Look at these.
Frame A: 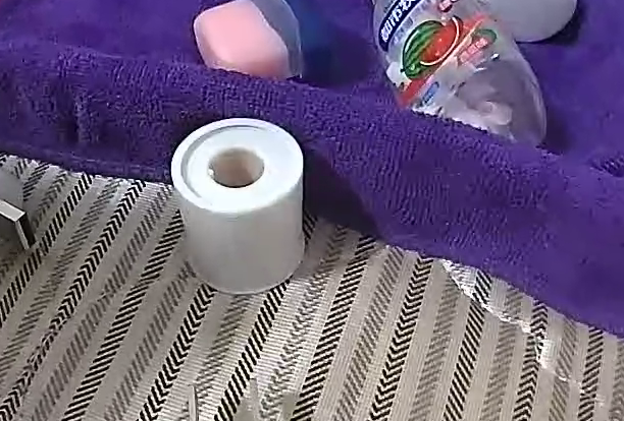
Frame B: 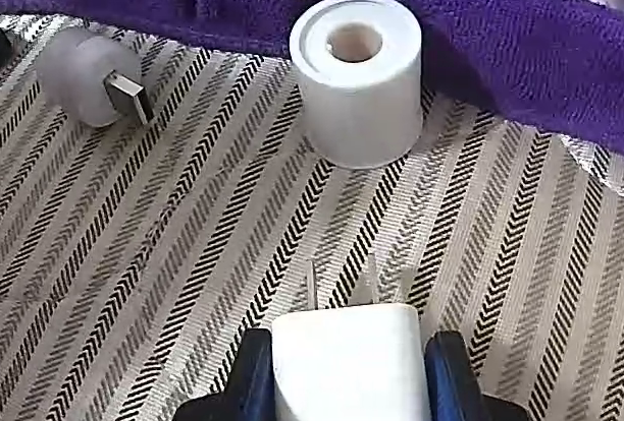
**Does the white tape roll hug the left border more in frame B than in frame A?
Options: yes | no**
no

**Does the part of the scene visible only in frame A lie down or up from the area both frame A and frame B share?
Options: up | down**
up

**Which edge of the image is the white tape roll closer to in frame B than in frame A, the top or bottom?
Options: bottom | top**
top

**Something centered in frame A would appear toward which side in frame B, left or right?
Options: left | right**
right

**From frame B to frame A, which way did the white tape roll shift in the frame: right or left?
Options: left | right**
left

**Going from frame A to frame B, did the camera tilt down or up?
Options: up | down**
down

